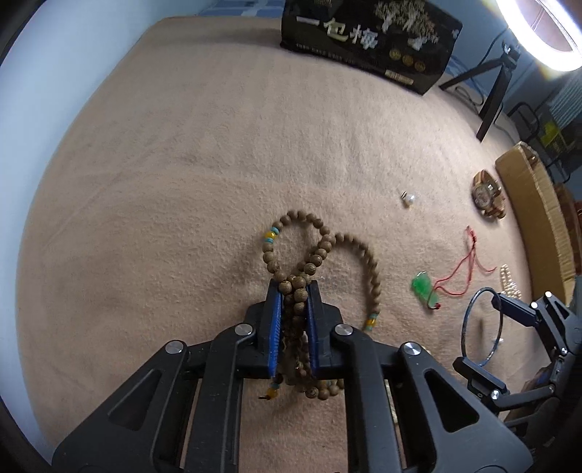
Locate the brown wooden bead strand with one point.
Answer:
(350, 239)

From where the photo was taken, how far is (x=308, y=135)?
0.178 meters

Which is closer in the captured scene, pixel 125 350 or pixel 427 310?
pixel 125 350

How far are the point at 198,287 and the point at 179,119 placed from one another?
0.473ft

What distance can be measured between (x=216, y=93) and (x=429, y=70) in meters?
0.290

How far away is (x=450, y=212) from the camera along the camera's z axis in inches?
7.04

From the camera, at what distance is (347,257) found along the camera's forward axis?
0.146 m

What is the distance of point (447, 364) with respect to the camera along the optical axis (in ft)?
0.421

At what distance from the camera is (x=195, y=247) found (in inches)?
5.17

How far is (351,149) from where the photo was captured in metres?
0.180

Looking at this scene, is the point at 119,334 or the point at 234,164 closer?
the point at 119,334

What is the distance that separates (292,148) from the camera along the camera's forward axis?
17.0cm

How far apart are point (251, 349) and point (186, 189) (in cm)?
11.7

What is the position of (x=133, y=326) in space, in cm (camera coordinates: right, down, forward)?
(-10.0, 6.1, 10.6)

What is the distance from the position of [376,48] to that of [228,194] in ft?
0.919

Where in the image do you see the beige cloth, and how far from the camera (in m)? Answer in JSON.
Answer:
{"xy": [182, 163], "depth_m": 0.149}

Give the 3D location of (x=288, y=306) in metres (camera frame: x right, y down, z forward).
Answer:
(-0.002, 0.040, 0.112)

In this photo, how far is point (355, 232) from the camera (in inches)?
6.02

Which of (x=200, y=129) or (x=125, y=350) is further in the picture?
(x=200, y=129)
